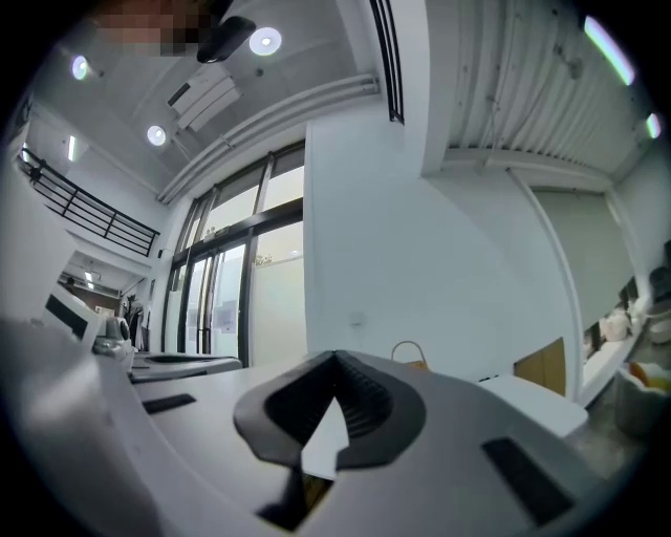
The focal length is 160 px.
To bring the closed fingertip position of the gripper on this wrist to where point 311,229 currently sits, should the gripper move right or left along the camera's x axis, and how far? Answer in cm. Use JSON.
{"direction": "left", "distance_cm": 22.4}

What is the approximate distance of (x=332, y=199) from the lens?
1.443m

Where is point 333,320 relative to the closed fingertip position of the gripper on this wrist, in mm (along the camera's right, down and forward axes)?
(-19, 300, 991)

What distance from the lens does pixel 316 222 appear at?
1404 mm

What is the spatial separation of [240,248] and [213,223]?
1290 millimetres

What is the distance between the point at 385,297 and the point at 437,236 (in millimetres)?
624

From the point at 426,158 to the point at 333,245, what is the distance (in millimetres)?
1139

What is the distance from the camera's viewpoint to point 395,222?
120.4 cm

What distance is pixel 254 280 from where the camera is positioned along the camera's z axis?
1837 millimetres

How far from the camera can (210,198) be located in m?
2.956

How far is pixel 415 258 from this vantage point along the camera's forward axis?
1.079 m

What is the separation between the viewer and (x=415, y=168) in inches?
51.59

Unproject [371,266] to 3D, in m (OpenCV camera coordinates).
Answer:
(0.250, -0.028, 1.146)

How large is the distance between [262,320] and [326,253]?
1082 mm

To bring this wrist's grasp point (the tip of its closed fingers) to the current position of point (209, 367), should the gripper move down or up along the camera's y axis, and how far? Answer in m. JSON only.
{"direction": "down", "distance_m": 0.026}

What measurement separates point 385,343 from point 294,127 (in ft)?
12.234

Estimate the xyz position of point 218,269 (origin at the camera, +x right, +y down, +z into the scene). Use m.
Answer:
(-1.799, -0.026, 2.070)

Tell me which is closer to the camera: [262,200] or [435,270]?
[435,270]

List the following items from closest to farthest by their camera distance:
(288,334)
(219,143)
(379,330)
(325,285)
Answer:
(379,330) → (325,285) → (288,334) → (219,143)

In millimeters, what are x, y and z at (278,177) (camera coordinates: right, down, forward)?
(-1008, -1585, 2382)

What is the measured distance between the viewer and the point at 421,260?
106.2 cm

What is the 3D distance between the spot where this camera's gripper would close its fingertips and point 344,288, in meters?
1.046

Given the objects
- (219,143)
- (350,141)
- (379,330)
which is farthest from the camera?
(219,143)

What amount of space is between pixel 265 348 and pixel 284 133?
368.7 cm

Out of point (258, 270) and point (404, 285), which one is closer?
point (404, 285)

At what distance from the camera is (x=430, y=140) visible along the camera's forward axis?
948mm

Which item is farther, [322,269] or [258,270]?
[258,270]
